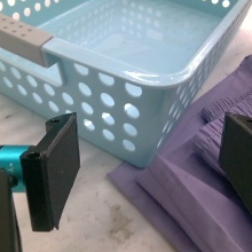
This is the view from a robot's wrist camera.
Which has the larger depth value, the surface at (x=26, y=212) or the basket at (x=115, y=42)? Looks like the basket at (x=115, y=42).
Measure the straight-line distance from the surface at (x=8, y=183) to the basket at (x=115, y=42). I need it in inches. About 9.5 inches, straight-line.
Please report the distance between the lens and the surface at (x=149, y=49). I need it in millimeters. It's 274 millimeters away.
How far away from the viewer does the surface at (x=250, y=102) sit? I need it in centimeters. Its depth is about 18.8 centimeters.
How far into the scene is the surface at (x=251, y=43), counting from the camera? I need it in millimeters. Somewhere near 308 millimeters.
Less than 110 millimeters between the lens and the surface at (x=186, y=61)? No
